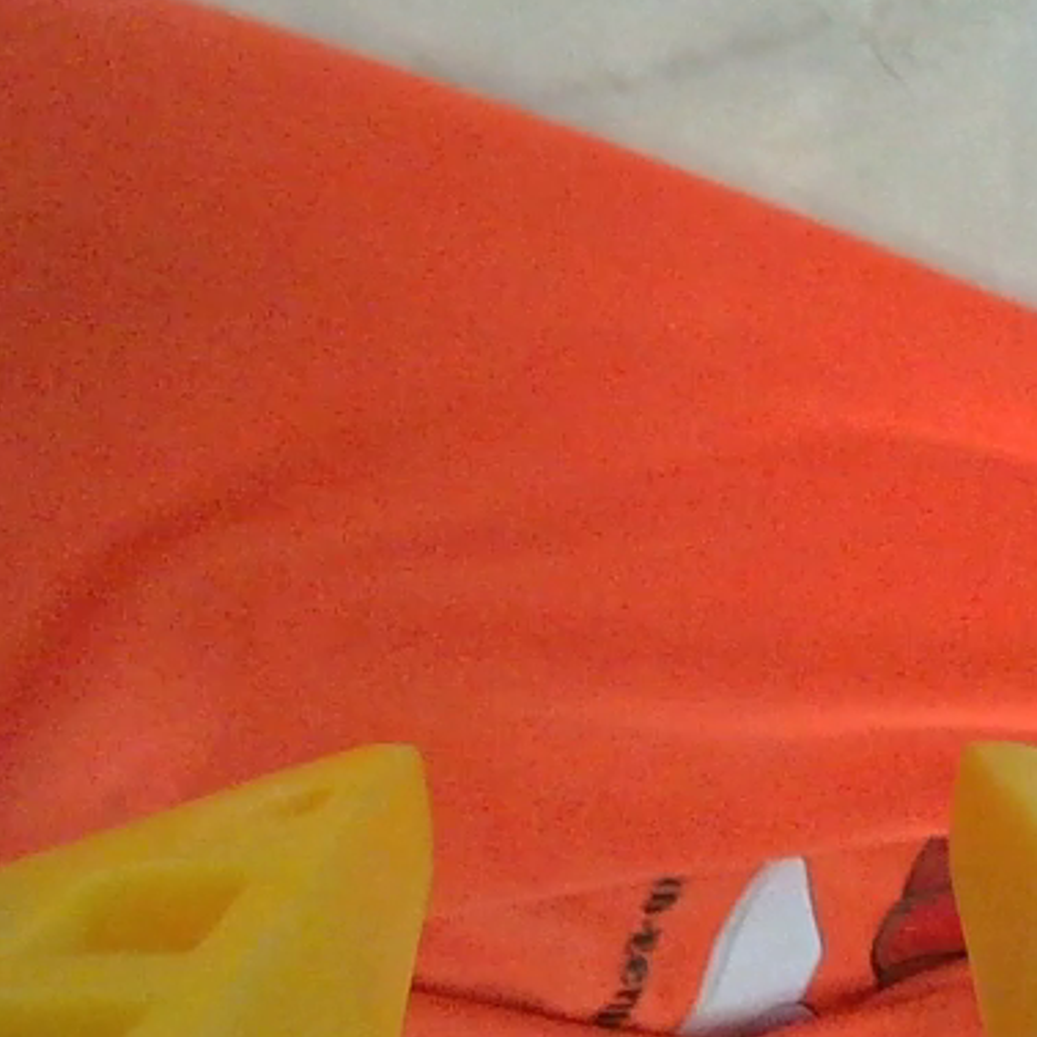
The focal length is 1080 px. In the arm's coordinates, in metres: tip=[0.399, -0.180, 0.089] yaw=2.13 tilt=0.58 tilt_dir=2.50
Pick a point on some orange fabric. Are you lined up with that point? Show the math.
Orange fabric: at (297, 404)
Spot straight below the gripper: (439, 555)
Gap right in the picture ≈ -0.017 m
Gap up in the picture ≈ 0.024 m
Picture right, in the arm's axes = (cos(yaw), sin(yaw)) = (cos(2.13), sin(2.13)) = (-0.531, 0.848)
Picture up, in the arm's axes = (-sin(yaw), cos(yaw)) = (-0.848, -0.531)
Move = gap right × picture right + gap up × picture up = -0.017 × (-0.531, 0.848) + 0.024 × (-0.848, -0.531) = (-0.011, -0.027) m
Goal = tip + move = (0.399, -0.180) + (-0.011, -0.027) = (0.388, -0.207) m
Distance to move = √((-0.011)² + (-0.027)²) = 0.029 m
Lined up (within 0.02 m)? 0.029 ≥ 0.02, so no
